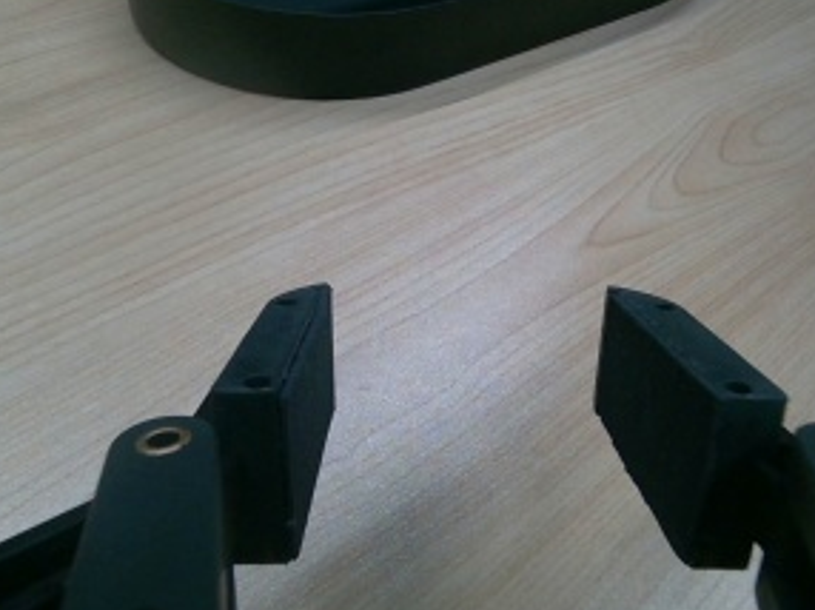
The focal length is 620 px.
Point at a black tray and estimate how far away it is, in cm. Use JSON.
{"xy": [294, 27], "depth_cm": 20.0}
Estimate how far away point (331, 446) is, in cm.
13.6
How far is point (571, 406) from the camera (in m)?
0.149
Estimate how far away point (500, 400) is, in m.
0.148
